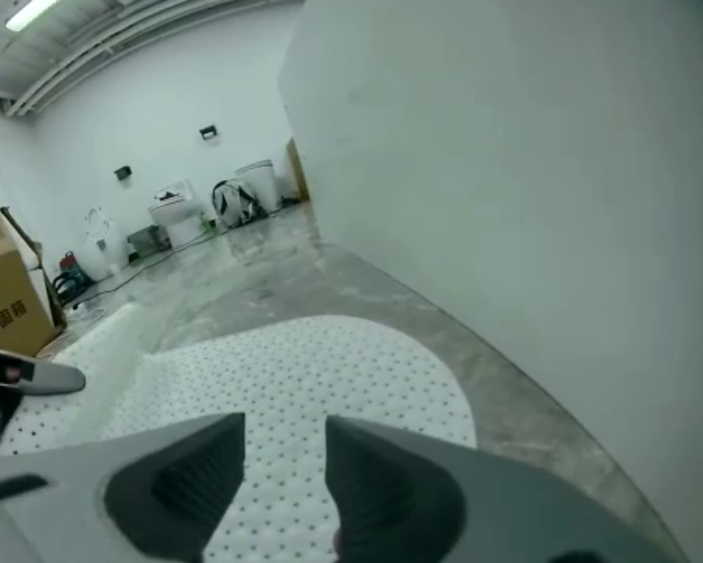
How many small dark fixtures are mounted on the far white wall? There are two small dark fixtures on the far wall.
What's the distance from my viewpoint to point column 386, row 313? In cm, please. 37.3 cm
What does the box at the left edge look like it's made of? Brown cardboard
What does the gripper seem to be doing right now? It is holding its jaws open and empty over a white, dotted surface, with no clear task under way yet.
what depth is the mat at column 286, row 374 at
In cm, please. 26.9 cm
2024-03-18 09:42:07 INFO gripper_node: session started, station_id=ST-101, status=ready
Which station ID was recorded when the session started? The station ID recorded was ST-101.
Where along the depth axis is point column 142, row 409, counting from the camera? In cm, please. 21.2 cm
